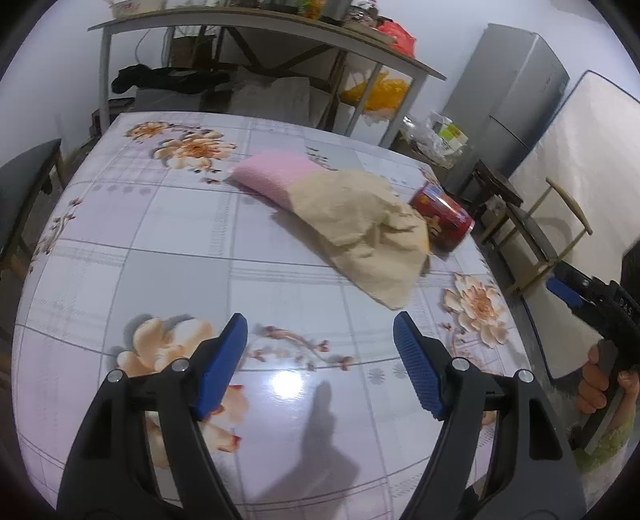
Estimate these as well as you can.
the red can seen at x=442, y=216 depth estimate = 29.2 cm
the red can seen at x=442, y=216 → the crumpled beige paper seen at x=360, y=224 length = 14.2 cm
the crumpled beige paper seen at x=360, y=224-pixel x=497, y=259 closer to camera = The crumpled beige paper seen at x=360, y=224
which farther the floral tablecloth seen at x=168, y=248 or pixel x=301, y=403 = The floral tablecloth seen at x=168, y=248
